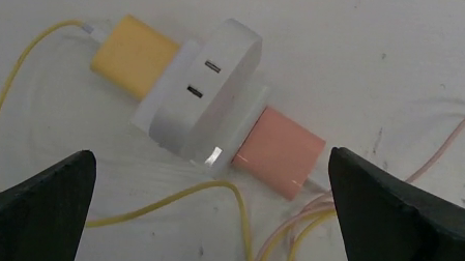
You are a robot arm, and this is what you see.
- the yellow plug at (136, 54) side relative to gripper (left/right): Left
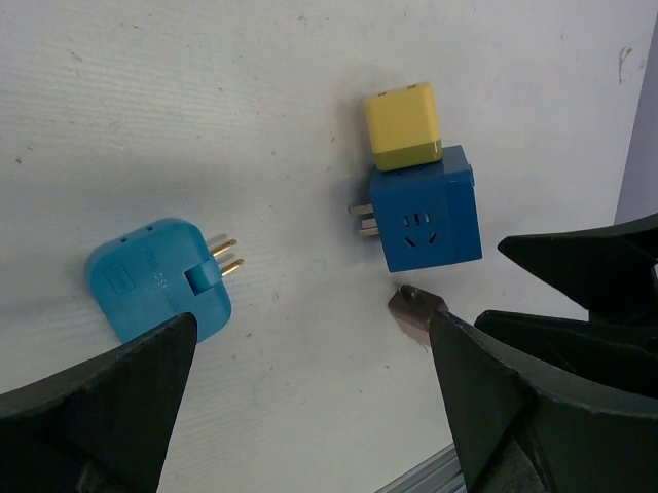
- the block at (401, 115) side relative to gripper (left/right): Right
